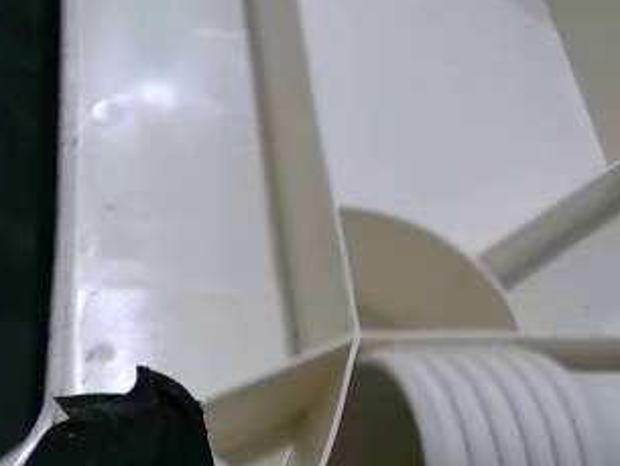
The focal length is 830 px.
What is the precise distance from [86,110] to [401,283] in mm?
84

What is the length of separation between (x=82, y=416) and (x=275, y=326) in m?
0.092

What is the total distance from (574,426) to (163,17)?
14.5 centimetres

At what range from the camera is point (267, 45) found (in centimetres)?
22.5

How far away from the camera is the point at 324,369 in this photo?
0.156m

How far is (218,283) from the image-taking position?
0.589 ft

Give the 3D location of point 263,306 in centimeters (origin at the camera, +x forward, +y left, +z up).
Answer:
(17.9, 1.0, -1.6)

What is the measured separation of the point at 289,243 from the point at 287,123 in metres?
0.034

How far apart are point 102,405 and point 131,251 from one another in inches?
3.63

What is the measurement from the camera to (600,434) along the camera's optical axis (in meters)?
0.157

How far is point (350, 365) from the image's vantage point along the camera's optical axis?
0.156 m

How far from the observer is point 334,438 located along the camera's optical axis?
148 mm

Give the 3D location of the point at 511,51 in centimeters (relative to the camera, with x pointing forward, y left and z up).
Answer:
(26.3, -6.4, 5.7)

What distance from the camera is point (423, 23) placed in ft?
0.847

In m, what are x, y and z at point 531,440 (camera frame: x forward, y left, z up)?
(0.153, -0.043, -0.040)

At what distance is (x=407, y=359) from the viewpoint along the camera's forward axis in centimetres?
15.8

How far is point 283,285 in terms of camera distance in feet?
0.591

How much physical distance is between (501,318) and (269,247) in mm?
54
